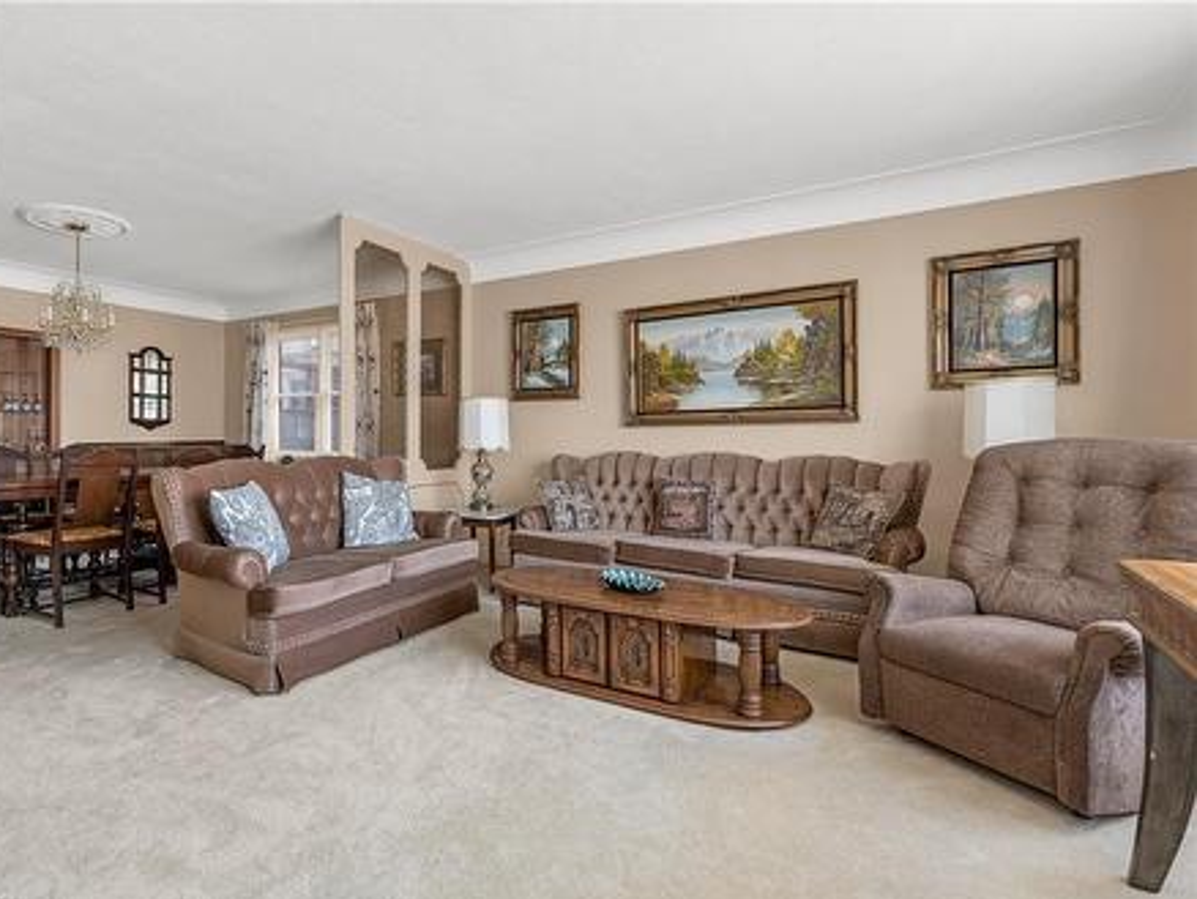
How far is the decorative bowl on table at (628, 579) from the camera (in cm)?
297.9
